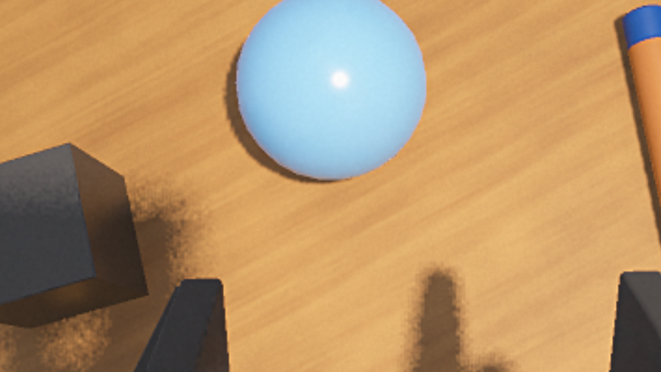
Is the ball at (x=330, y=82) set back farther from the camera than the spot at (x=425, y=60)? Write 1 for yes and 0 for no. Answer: 0
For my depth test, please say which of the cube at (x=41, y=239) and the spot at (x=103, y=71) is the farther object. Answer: Farther: the spot at (x=103, y=71)
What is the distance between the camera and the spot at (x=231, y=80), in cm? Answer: Approximately 31.5 cm.
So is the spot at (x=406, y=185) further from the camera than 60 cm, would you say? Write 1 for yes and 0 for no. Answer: 0
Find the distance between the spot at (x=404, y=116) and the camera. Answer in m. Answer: 0.262 m, roughly.
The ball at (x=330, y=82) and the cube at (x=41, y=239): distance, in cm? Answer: Looks like 9.5 cm.
